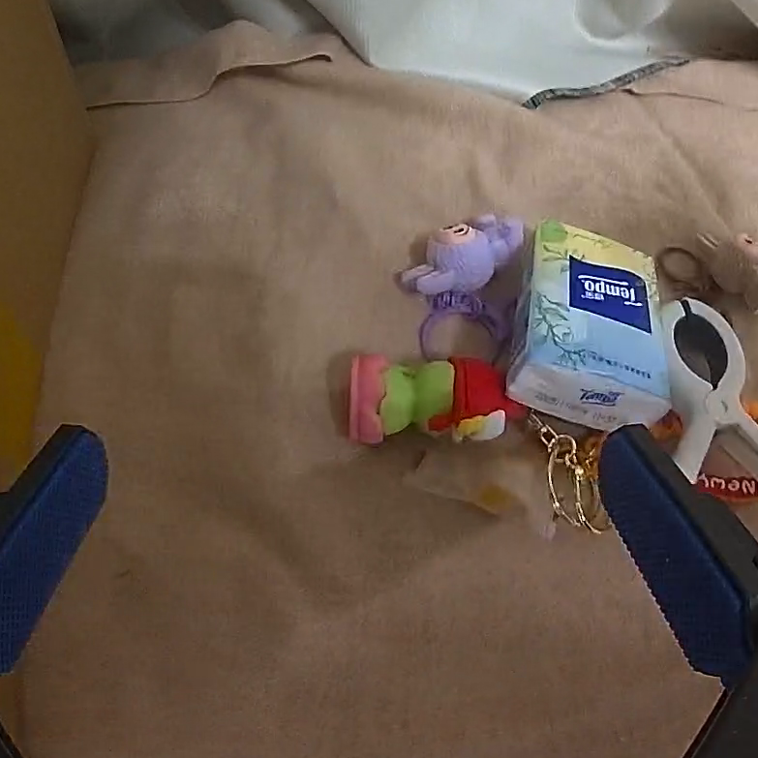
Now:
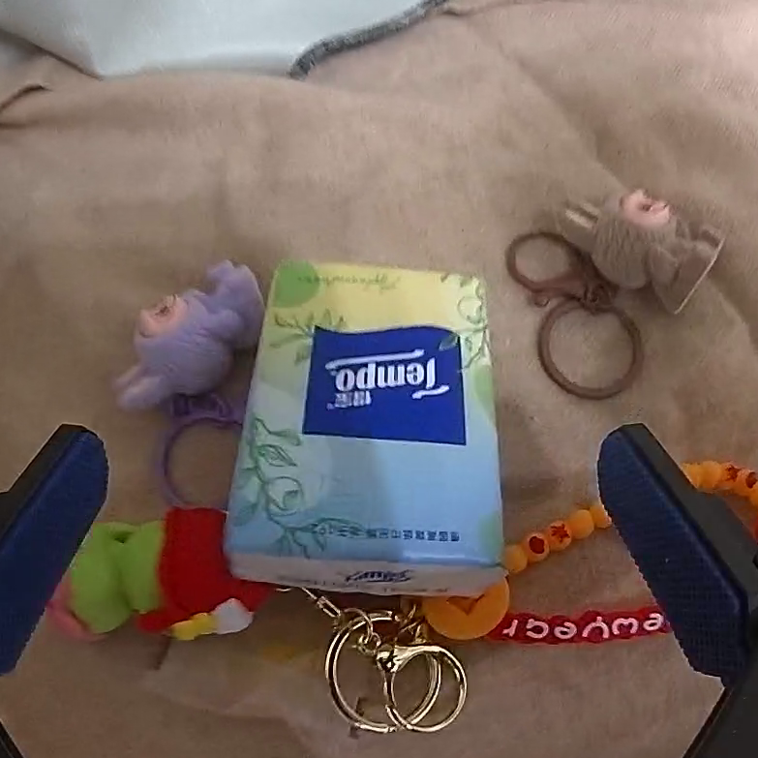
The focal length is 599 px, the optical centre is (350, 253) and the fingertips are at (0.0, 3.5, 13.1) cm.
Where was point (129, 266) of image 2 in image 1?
[403, 202]
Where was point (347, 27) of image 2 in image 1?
[565, 84]
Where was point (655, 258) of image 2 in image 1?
[750, 273]
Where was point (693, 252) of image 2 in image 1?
out of view
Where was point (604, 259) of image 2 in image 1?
[718, 270]
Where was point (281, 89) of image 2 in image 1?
[519, 113]
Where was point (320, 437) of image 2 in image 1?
[579, 309]
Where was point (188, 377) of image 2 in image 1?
[471, 276]
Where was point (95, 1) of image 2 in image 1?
[381, 5]
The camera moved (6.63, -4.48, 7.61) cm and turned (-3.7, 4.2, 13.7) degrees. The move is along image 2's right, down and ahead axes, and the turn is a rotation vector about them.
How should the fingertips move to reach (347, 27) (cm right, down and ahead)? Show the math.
Same point in image 1: (565, 84)
Lens distortion: too large to triangulate
Depth ~ 22.5 cm
Right of the camera ~ -0.1 cm
Down from the camera ~ -8.9 cm
Offset = (right, down, depth) - fingertips = (-0.1, -8.9, 22.5) - (0.0, 3.5, 13.1) = (-0.1, -12.4, 9.4) cm
Between the fingers? no
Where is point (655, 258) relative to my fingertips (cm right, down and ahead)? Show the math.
Same point in image 1: (750, 273)
Lens distortion: too large to triangulate
Depth ~ 14.3 cm
Right of the camera ~ 8.0 cm
Down from the camera ~ 0.1 cm
Offset = (right, down, depth) - fingertips = (8.0, 0.1, 14.3) - (0.0, 3.5, 13.1) = (8.0, -3.4, 1.2) cm
Between the fingers? no
